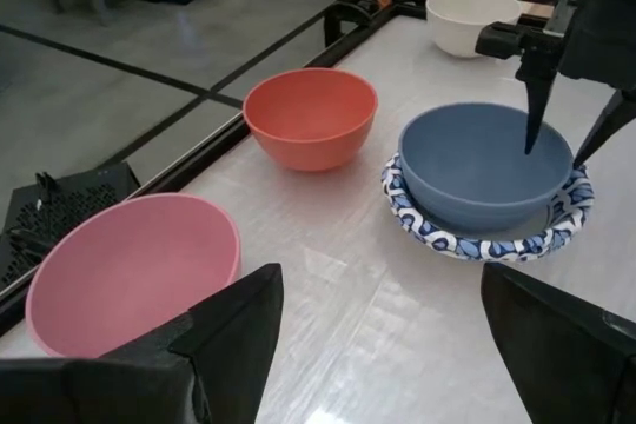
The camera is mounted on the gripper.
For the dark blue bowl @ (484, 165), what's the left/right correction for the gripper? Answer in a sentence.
With respect to the gripper tips, the lateral displacement of the dark blue bowl @ (484, 165) is 13.9 cm right.
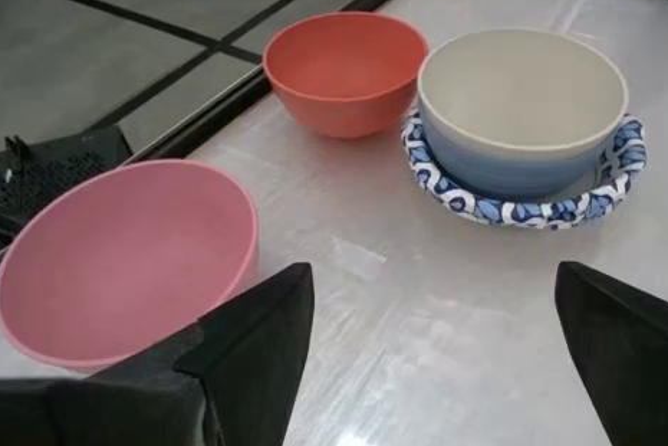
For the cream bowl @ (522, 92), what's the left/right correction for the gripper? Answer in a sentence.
With respect to the gripper tips, the lateral displacement of the cream bowl @ (522, 92) is 10.2 cm right.
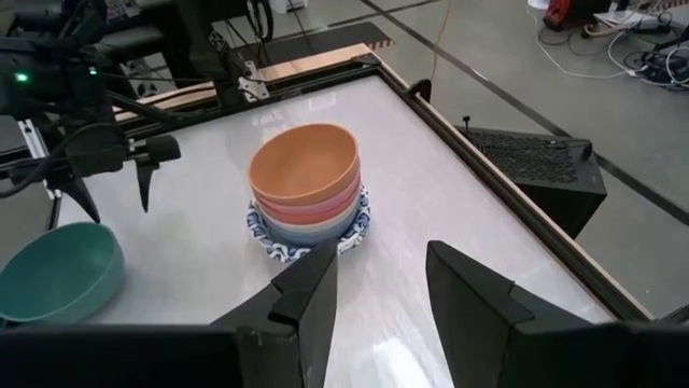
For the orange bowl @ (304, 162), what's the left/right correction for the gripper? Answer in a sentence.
With respect to the gripper tips, the lateral displacement of the orange bowl @ (304, 162) is 7.3 cm left.
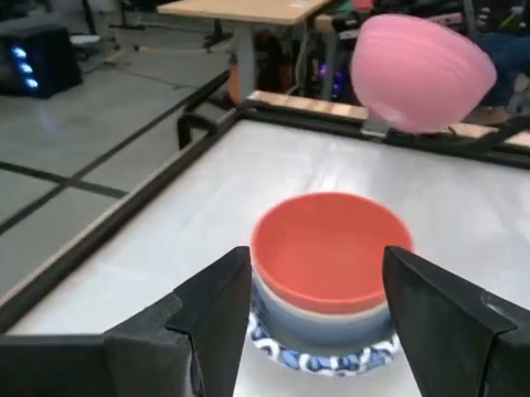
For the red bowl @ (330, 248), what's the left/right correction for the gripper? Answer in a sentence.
With respect to the gripper tips, the lateral displacement of the red bowl @ (330, 248) is 4.0 cm right.
